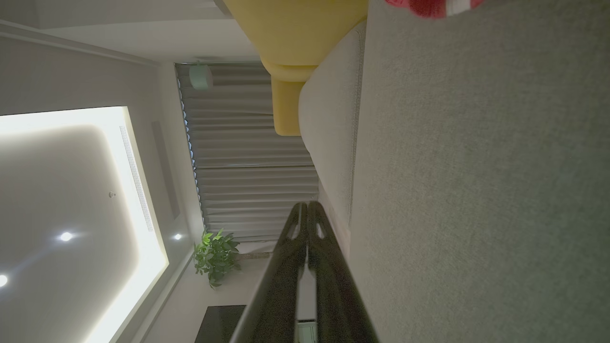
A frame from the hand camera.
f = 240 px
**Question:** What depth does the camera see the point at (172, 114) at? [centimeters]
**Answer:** about 344.4 cm

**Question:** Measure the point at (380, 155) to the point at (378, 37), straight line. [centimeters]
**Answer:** about 14.8 cm

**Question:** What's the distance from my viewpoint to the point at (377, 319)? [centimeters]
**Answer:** about 29.2 cm

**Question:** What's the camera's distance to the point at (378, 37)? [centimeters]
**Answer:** about 28.7 cm

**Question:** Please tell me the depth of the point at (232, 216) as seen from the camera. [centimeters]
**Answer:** about 412.4 cm

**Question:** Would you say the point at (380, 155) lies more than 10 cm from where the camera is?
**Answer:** yes

